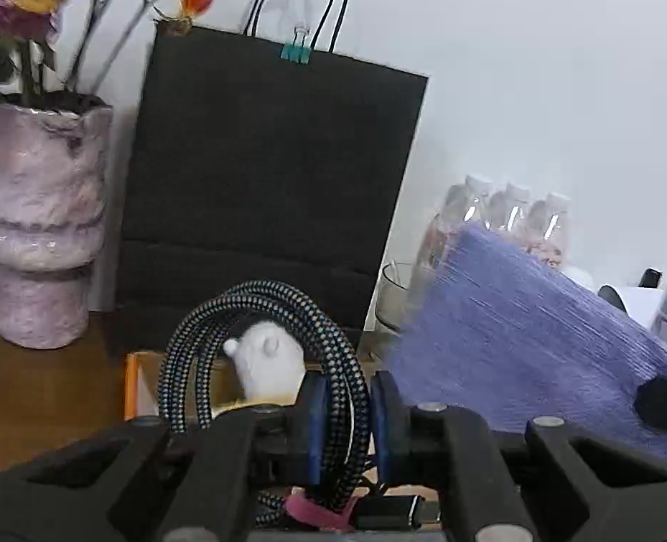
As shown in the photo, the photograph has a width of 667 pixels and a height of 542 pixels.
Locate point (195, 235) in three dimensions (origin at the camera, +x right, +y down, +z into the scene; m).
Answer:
(-0.126, -0.032, 0.481)

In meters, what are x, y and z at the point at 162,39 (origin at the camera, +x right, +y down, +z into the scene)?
(-0.145, -0.193, 0.406)

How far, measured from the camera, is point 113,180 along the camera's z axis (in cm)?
49.6

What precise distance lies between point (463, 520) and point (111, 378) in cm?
47.7

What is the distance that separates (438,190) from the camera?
642 mm

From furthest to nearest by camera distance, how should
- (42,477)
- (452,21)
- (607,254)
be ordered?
(607,254) → (452,21) → (42,477)

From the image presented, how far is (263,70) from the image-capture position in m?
0.443

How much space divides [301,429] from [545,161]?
652 mm

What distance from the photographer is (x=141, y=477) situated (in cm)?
7.5

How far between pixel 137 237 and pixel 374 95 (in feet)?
0.817

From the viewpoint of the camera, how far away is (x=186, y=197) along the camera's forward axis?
0.464 metres

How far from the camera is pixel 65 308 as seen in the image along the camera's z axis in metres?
0.484

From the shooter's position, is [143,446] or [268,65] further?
[268,65]

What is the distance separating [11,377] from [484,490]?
0.488 meters

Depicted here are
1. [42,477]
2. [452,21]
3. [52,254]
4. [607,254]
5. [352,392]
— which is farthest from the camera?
[607,254]

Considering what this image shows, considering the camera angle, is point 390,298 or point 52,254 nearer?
point 52,254

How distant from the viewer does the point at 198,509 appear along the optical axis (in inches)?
2.62

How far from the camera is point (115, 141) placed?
0.486 m

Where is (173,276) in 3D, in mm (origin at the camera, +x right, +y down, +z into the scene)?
(-150, 6, 490)

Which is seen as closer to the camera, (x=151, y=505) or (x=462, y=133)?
(x=151, y=505)

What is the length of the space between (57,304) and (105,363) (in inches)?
2.93

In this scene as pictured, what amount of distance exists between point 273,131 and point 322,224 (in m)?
0.099

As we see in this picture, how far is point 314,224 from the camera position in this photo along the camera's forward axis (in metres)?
0.503
